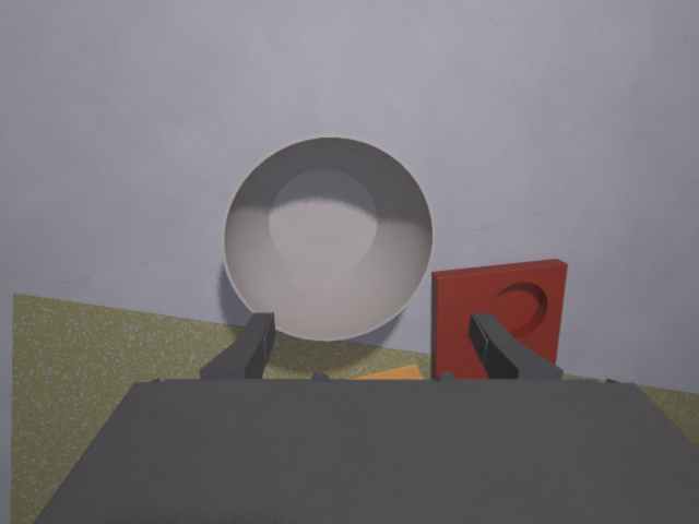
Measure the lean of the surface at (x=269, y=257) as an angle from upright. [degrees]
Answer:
33
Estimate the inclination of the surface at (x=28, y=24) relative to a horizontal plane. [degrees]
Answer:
0
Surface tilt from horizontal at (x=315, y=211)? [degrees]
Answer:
0
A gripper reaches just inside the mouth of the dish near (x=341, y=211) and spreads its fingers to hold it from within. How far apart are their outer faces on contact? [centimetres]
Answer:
13
